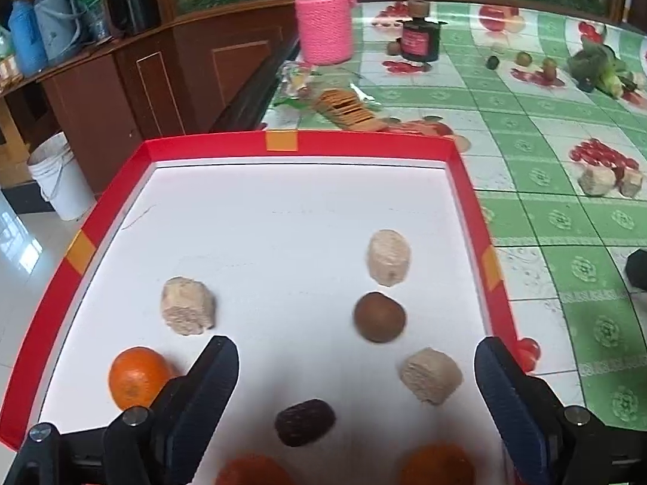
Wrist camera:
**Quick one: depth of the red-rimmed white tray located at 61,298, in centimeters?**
17.4

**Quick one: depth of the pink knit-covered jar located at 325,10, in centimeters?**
41.7

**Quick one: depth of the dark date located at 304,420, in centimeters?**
14.3

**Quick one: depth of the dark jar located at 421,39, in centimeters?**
45.9

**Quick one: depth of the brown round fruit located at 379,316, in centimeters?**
17.2

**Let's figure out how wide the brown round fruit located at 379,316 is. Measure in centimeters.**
2.7

